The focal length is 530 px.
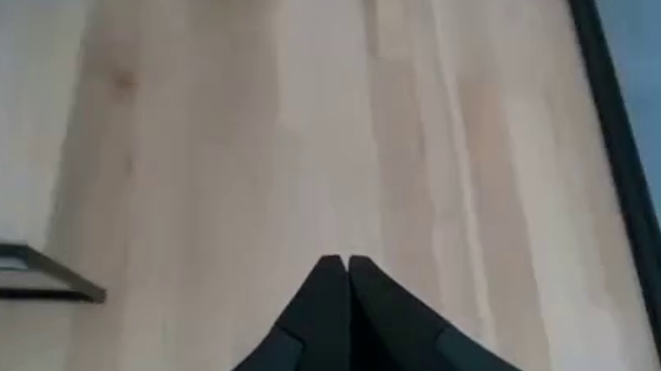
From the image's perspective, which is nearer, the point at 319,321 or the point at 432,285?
the point at 319,321

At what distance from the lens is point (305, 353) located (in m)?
0.063

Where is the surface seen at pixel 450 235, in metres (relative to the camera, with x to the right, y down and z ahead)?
(0.112, 0.047, 0.509)

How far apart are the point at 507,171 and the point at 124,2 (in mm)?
438

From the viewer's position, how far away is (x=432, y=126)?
54.6cm

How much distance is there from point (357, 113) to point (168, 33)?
217mm

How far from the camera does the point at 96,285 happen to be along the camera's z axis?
424 mm

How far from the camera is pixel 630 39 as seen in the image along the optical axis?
169.0 cm

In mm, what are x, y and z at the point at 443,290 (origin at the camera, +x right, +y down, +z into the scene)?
(103, 96, 490)

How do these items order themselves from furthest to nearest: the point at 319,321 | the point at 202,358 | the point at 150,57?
the point at 150,57
the point at 202,358
the point at 319,321

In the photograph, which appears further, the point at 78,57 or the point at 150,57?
the point at 150,57

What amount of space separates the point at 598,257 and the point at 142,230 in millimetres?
432

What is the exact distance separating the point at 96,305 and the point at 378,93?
34.1 cm

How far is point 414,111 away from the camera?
0.550m

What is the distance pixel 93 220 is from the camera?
0.466 metres

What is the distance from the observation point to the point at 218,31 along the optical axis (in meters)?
0.551

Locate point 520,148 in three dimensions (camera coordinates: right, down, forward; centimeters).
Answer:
(19.2, -3.7, 55.1)

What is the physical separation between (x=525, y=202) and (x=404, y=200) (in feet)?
0.395

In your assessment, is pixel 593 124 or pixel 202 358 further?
pixel 593 124

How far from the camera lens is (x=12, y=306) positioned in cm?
43.2

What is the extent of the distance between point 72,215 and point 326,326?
46.1 cm

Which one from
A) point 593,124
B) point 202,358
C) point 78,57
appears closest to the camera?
point 78,57

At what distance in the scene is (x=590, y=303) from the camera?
0.504 metres
